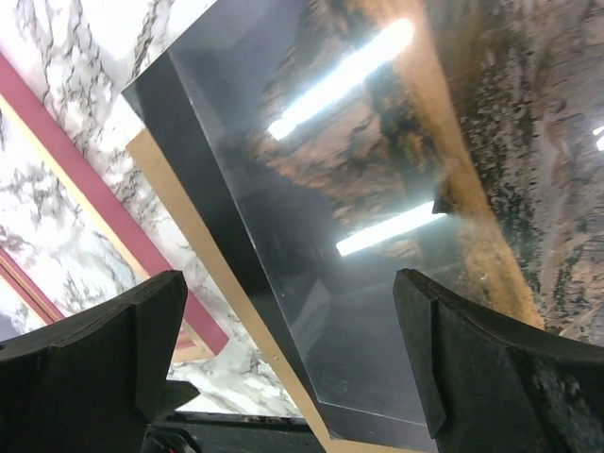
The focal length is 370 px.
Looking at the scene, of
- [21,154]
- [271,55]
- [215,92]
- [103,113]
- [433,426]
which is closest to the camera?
[433,426]

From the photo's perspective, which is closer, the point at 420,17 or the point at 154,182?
the point at 420,17

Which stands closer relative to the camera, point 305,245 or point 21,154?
point 305,245

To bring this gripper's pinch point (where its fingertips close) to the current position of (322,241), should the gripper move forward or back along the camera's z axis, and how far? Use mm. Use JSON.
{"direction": "forward", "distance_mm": 60}

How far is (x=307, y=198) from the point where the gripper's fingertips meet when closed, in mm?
62

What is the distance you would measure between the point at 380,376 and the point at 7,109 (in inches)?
12.79

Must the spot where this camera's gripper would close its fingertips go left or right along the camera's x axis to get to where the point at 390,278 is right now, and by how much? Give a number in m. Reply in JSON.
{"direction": "right", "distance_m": 0.052}

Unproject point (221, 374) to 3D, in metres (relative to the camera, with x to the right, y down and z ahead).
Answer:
(-0.085, 0.149, 0.377)

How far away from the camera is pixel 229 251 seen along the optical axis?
9.95 inches

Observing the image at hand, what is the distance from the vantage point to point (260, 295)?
26.1 centimetres

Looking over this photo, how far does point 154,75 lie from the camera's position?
0.686 ft

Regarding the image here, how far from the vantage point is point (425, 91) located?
0.478 ft

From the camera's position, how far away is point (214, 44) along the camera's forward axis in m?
0.181

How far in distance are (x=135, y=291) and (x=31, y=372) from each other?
5.1 centimetres

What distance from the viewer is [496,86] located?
0.133 m

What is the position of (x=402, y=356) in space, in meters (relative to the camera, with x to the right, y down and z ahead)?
(0.059, 0.077, 0.222)

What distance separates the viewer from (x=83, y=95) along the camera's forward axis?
0.828 ft

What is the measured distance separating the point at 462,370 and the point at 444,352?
11 mm

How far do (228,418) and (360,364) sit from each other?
0.922ft

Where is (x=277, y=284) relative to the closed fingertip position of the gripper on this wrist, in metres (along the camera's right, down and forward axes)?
(-0.012, 0.017, 0.097)

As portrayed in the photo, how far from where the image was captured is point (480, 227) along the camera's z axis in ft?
0.530

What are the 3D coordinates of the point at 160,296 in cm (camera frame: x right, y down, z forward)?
(-4.8, 2.3, 12.2)

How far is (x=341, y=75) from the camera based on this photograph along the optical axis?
0.159 m

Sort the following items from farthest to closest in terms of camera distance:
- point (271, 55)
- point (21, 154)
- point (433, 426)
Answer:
point (21, 154) > point (271, 55) > point (433, 426)

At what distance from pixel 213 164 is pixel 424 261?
13.1cm

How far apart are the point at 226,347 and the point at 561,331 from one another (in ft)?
0.873

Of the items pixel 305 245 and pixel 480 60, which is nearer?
pixel 480 60
